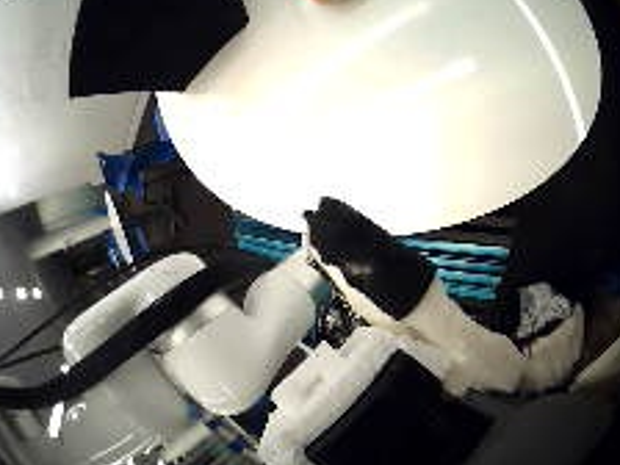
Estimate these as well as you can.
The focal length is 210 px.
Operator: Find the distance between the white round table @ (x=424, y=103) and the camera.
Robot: around 20.0cm
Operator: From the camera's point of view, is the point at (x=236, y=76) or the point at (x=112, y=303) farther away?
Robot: the point at (x=236, y=76)
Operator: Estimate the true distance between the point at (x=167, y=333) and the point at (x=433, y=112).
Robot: around 36.6cm
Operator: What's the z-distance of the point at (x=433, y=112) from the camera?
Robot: around 19.9cm
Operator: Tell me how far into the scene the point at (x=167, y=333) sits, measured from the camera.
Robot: around 16.0cm
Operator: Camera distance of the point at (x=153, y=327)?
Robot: around 13.8cm
